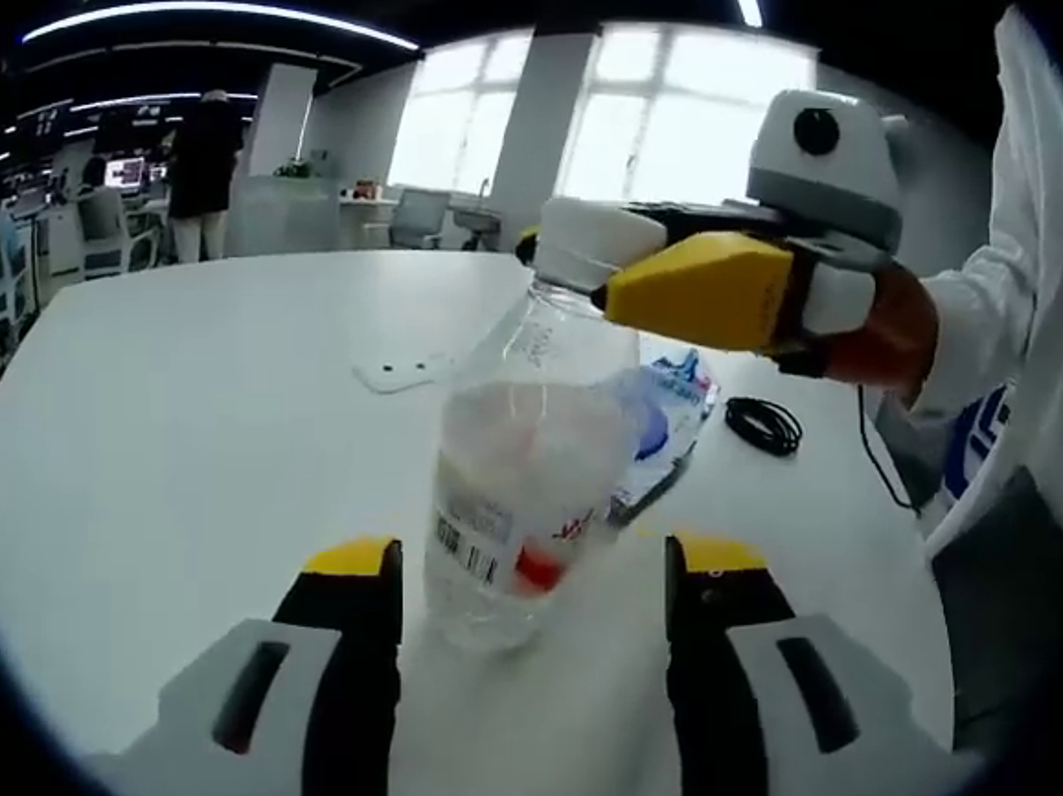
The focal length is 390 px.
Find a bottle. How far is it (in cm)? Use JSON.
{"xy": [541, 434], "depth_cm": 9.0}
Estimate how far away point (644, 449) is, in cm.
30.1
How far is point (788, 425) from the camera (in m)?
0.421
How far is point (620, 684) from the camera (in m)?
0.132
